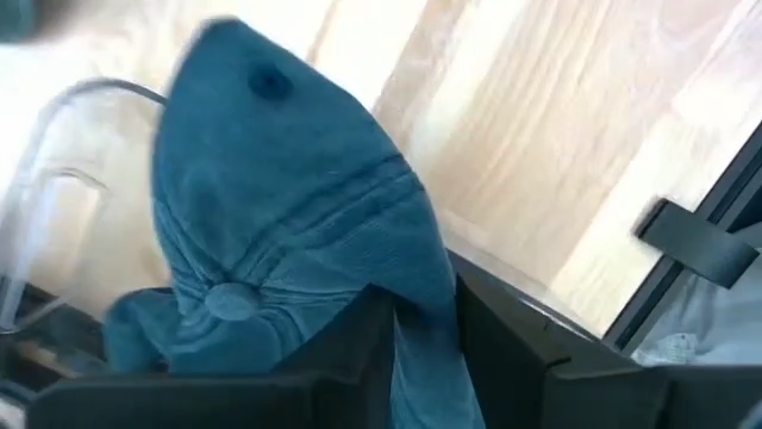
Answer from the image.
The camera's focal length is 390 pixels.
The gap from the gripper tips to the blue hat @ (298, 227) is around 0.04 meters.
